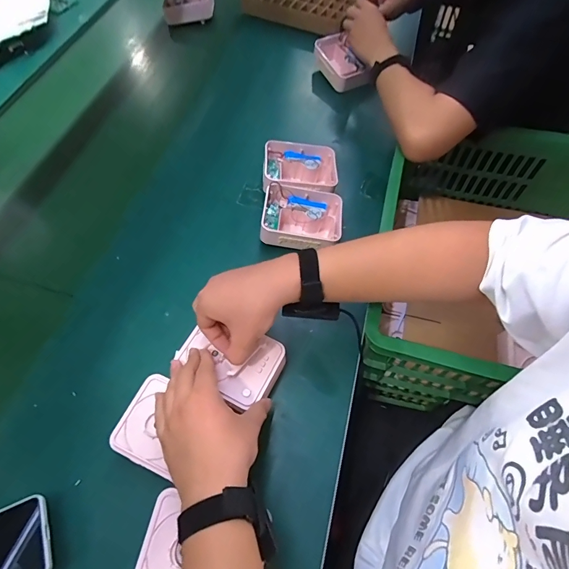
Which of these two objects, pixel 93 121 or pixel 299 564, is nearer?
pixel 299 564

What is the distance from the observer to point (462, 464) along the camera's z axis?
396mm

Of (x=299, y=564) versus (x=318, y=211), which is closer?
(x=299, y=564)

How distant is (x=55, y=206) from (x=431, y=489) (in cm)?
87.8

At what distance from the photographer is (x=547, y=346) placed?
37.1 centimetres

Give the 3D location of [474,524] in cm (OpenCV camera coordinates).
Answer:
(17.1, 21.6, 33.1)

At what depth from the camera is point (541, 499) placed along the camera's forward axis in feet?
0.788

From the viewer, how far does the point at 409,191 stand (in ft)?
2.657

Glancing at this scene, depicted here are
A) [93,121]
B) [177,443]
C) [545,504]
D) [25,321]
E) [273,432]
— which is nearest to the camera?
[545,504]

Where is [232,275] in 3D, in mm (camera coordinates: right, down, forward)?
(-61, -11, 433)

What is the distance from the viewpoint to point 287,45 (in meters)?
0.927

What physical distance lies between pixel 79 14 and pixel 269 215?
82.9cm

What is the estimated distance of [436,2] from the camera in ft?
3.170

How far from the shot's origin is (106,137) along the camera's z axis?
2.585 ft

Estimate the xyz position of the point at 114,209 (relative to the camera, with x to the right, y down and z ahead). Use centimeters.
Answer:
(-39.1, -17.3, 84.7)

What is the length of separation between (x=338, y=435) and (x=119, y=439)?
269 mm

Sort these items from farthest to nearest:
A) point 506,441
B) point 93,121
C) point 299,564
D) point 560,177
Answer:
point 93,121 → point 560,177 → point 299,564 → point 506,441

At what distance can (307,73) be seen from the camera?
87.2 cm

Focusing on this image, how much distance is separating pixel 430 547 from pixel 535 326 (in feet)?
0.795

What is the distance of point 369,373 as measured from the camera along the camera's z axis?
0.596 metres

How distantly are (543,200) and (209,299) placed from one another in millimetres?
705

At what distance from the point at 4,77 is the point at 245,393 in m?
0.959

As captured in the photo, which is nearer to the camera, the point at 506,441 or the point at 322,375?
the point at 506,441
